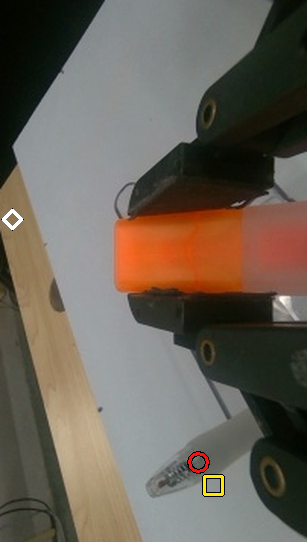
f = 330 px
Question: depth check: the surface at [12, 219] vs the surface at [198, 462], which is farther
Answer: the surface at [12, 219]

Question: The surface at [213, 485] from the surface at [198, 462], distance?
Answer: around 154 mm

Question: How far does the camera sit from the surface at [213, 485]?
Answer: around 209 mm

